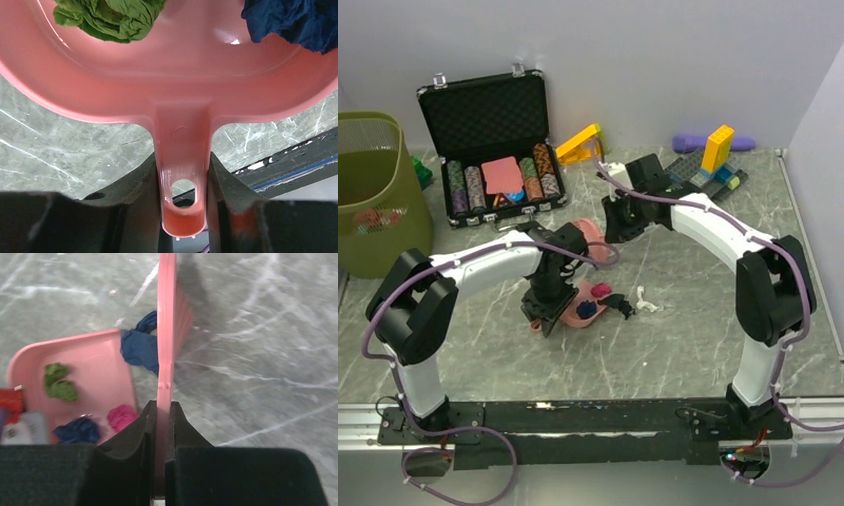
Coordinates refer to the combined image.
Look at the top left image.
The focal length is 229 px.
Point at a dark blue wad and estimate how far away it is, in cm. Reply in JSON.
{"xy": [310, 21], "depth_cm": 8.5}
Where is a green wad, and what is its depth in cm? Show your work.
Pixel: (110, 16)
Edges: (55, 21), (154, 21)
Size in pixels = 154 - 55 = 99 px
True size ~ 3.6 cm
Depth = focal length * true size / size in pixels = 229 * 3.6 / 99 = 8.3 cm
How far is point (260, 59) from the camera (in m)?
0.115
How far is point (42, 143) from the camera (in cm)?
18.6
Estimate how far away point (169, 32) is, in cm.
11.4
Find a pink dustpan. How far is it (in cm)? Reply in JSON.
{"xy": [184, 84], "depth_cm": 11.5}
